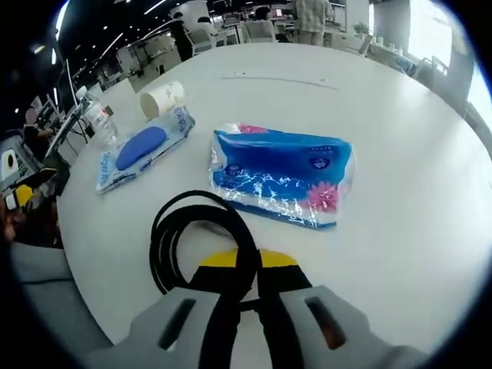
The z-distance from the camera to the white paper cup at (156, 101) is 24 cm.
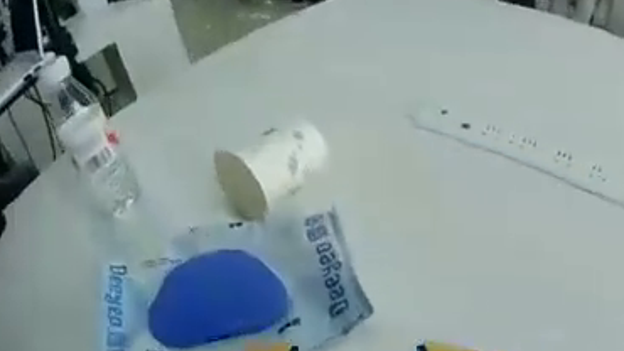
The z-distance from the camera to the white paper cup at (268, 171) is 26 cm.
